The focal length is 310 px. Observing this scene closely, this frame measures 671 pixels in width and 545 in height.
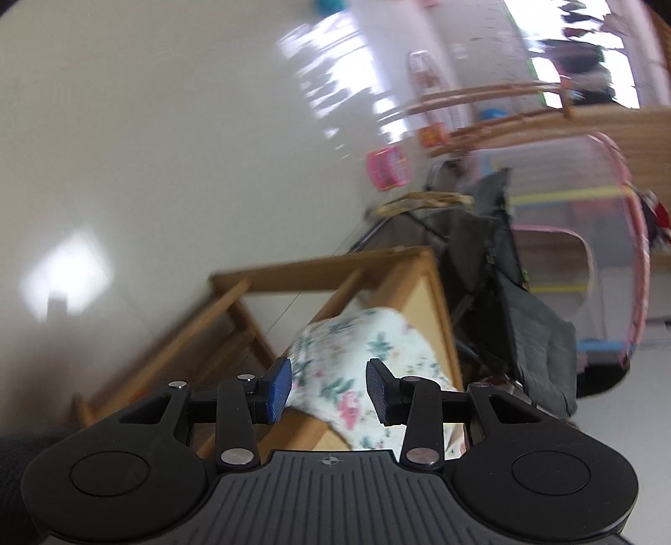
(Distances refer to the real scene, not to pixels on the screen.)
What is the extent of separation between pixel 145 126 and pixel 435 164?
4.839 feet

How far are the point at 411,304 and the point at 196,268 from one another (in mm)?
470

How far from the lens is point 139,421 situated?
2.85 inches

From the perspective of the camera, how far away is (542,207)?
3.565 feet

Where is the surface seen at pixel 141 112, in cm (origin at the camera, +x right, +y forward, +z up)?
(-40.0, 49.4, 37.9)

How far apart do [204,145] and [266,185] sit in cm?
19.7

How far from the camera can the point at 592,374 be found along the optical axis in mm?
1152

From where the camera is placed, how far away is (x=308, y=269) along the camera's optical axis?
0.425 m

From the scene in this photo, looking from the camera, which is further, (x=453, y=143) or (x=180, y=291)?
(x=453, y=143)

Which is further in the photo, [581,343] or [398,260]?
[581,343]

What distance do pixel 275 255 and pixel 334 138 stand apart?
0.497 meters

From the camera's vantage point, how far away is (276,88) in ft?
2.571

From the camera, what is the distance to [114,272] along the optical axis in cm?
47.4

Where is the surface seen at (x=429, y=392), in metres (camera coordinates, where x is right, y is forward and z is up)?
(0.032, 0.096, -0.033)

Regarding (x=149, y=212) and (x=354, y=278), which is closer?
(x=354, y=278)

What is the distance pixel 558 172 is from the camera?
110.1cm

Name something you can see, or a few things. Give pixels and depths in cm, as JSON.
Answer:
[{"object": "shirt", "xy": [361, 348], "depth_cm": 22.8}, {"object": "table", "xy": [310, 266], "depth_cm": 42.1}]

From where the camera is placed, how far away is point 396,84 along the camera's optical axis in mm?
1406
